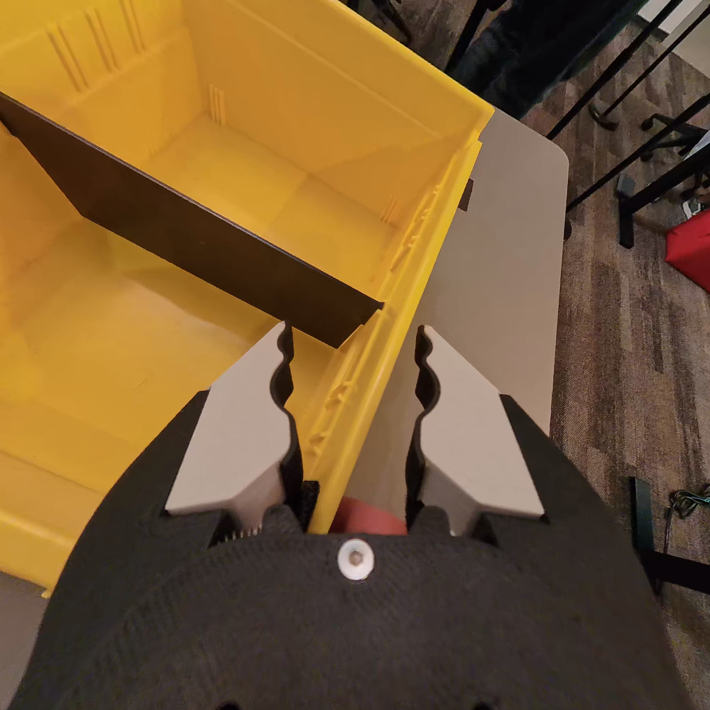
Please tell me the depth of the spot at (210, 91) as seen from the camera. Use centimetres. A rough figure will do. I'd estimate 22 cm.
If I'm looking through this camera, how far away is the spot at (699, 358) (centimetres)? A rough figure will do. 152 cm or so.
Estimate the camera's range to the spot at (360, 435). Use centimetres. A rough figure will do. The spot at (360, 435) sits about 10 cm away.
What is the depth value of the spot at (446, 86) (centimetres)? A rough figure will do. Its depth is about 17 cm.
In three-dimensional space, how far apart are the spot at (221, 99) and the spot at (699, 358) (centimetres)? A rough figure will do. roughly 228 cm
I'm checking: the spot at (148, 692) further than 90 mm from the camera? no
